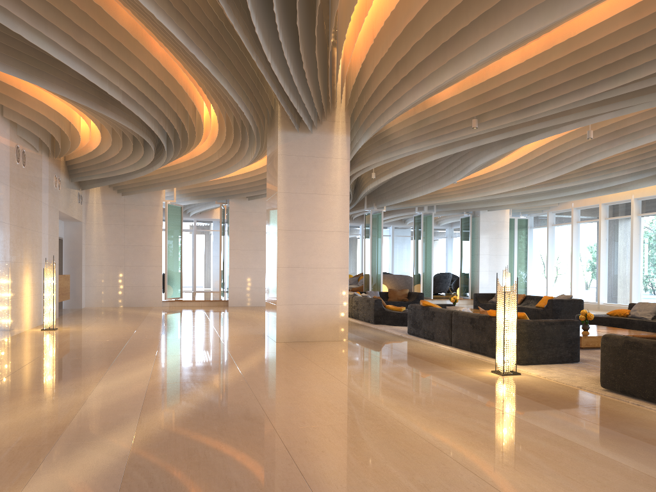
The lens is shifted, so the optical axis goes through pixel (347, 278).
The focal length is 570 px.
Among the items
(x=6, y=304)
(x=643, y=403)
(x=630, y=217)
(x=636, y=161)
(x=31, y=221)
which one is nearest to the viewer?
(x=643, y=403)

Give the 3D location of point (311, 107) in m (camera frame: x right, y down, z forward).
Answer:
(-0.56, -2.67, 8.86)

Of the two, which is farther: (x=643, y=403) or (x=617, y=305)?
(x=617, y=305)

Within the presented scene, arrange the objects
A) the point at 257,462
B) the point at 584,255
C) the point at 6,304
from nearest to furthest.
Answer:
the point at 257,462, the point at 6,304, the point at 584,255

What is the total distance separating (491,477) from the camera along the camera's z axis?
3314 mm

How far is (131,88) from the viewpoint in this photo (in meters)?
7.89

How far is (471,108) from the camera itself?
29.6 feet

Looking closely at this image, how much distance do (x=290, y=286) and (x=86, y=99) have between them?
4.09m

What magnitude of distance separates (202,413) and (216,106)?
6.77m

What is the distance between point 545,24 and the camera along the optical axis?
5274 mm

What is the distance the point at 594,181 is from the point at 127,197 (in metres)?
13.9

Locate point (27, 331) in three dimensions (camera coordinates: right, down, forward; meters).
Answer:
(-6.04, 1.00, 10.73)

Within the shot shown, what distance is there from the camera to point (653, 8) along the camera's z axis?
18.8 ft

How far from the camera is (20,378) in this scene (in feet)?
20.2

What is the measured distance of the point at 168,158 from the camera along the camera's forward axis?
12520 mm

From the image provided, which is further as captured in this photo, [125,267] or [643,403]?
[125,267]

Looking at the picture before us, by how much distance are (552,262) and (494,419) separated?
17.9 meters

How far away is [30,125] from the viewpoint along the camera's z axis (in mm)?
10239

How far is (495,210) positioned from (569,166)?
8155 millimetres

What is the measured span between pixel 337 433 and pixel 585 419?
2067 mm

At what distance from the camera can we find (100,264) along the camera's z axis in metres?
17.8

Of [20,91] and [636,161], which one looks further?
[636,161]

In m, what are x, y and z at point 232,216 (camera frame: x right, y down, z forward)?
(-3.77, -2.06, 18.65)
